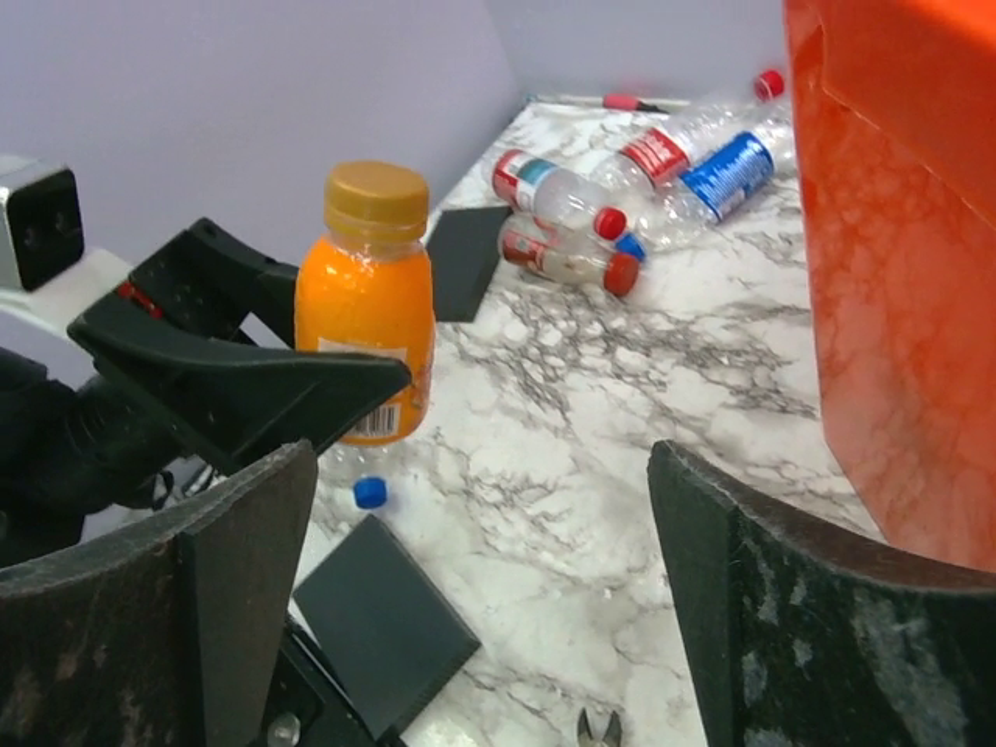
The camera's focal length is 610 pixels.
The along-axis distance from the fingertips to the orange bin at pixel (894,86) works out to 7.6 centimetres.
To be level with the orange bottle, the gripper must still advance 10.1 centimetres.
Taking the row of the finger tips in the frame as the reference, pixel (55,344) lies above it.
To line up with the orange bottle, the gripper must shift left.
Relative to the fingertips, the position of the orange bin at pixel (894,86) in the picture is higher.
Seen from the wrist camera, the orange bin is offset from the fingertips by 10.8 centimetres right.
